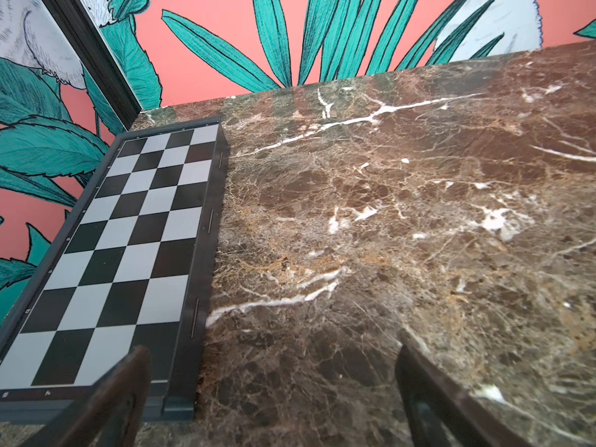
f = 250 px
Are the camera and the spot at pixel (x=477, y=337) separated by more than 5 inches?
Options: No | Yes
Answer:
Yes
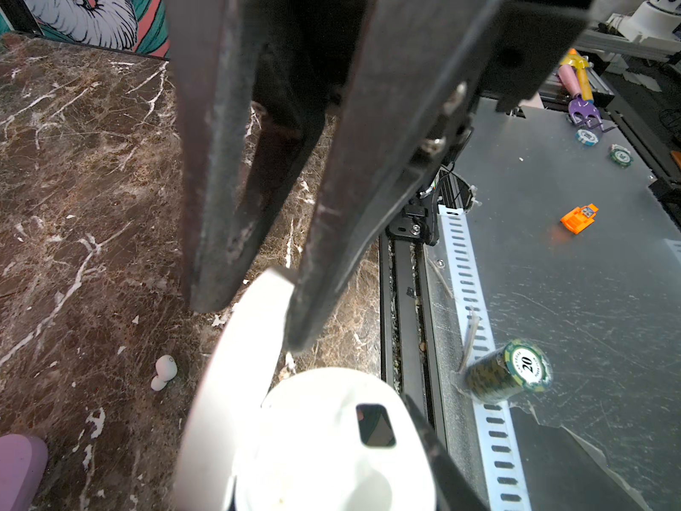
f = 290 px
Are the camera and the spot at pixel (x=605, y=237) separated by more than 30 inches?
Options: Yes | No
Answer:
No
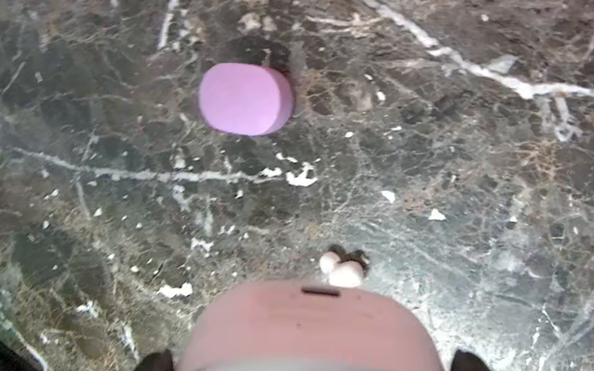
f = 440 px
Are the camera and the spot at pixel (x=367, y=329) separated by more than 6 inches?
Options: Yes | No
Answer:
No
